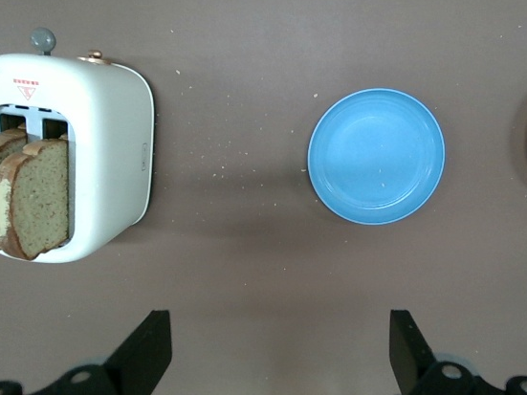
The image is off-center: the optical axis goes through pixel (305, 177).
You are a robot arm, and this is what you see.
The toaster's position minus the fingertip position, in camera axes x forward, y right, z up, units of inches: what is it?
8.4, -8.2, 5.5
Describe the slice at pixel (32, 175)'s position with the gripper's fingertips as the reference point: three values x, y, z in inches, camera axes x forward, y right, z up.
6.8, -9.4, 2.5
